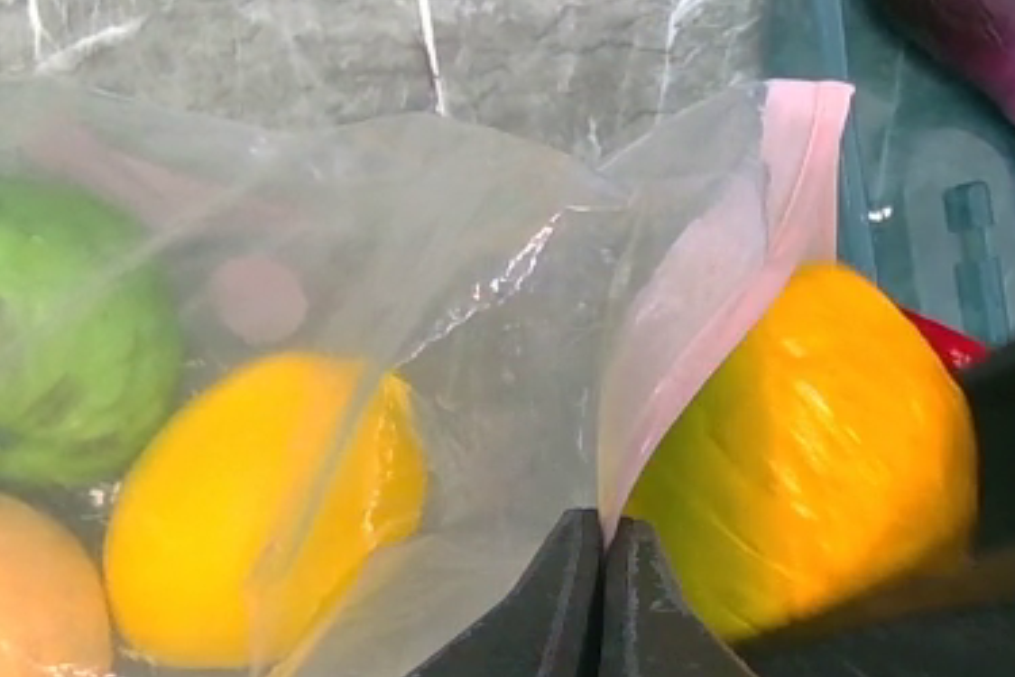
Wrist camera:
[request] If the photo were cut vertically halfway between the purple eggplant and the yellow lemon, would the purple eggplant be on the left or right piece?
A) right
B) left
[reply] A) right
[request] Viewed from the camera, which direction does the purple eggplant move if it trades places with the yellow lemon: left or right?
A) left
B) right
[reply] A) left
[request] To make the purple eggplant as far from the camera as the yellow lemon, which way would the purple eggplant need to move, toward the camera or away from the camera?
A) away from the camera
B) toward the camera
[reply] B) toward the camera
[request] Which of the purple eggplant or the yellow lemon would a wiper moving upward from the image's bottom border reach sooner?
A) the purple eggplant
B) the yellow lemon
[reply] B) the yellow lemon
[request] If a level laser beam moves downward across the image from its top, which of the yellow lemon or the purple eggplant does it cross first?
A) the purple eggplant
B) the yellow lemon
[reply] A) the purple eggplant
